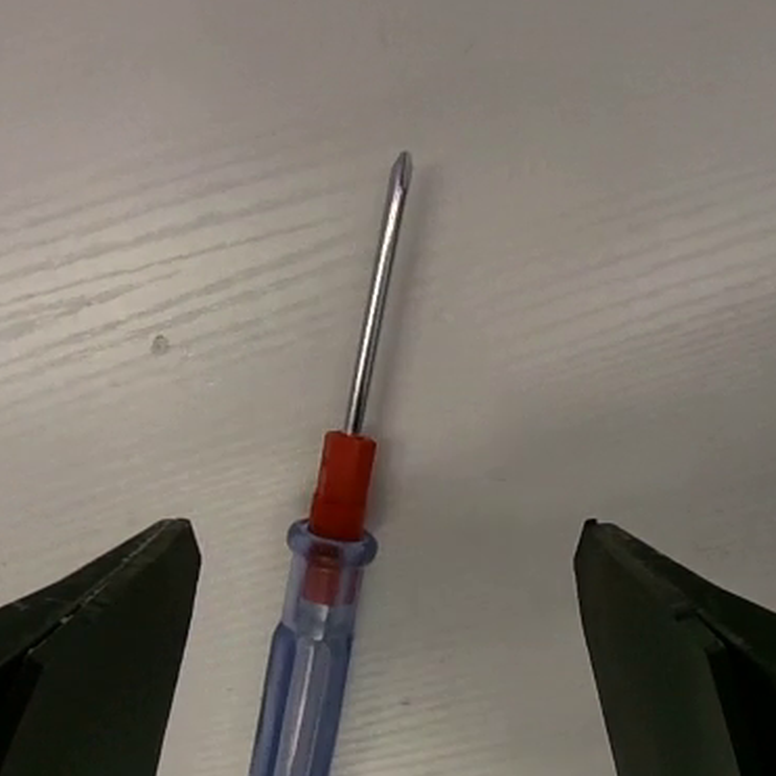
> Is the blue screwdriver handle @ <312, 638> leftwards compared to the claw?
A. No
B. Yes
B.
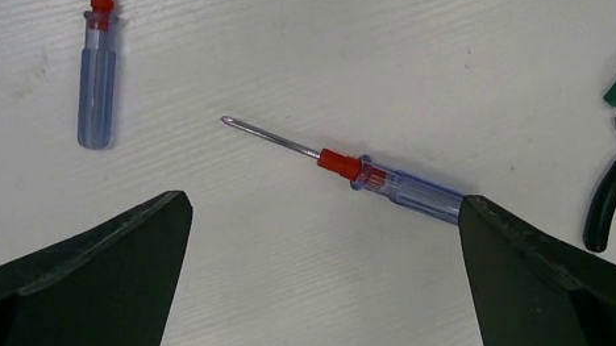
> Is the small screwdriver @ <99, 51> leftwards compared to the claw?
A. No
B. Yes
B.
